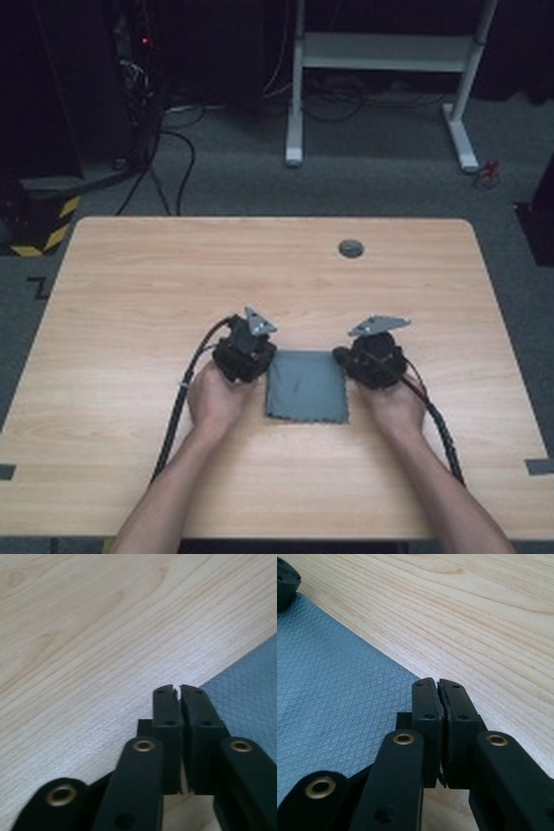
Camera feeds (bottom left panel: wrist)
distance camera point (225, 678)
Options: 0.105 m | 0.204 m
0.105 m
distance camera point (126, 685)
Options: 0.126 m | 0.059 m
0.126 m
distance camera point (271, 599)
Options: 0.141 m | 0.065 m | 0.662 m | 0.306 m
0.141 m
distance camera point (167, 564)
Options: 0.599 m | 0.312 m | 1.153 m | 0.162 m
0.162 m
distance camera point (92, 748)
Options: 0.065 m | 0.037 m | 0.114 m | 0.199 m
0.114 m
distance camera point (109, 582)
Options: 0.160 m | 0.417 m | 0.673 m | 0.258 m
0.160 m
